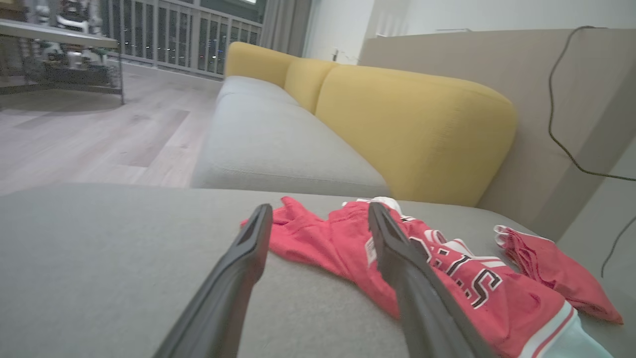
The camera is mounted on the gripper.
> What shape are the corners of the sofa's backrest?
Smoothly rounded
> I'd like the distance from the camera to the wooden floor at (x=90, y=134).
Around 121.3 cm.
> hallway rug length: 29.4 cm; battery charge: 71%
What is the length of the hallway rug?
The hallway rug is 29.4 cm long.
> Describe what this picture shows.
A gripper with two dark fingers is held over a grey sofa seat with red clothing on it, with yellow backrests behind and a pale wooden floor to the left.
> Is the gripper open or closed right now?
The gripper is open, with a gap between its two fingers.
